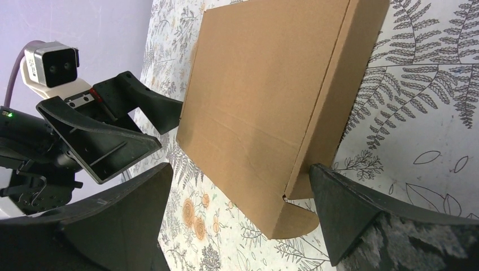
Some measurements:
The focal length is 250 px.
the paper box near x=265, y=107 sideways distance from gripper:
right 1.8 centimeters
